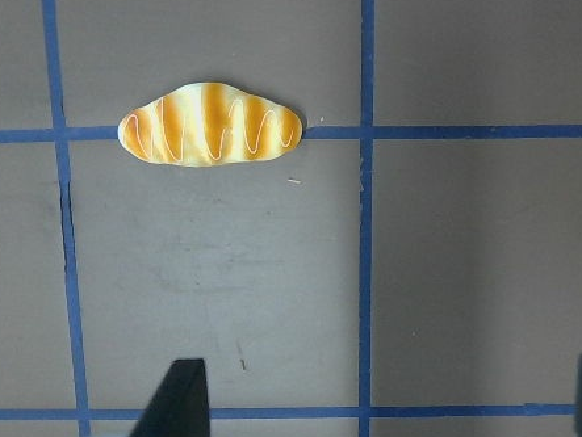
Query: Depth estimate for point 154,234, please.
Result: About 50.4cm.
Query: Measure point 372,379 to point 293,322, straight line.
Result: Best guess: 8.3cm.
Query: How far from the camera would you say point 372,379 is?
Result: 51.4cm.
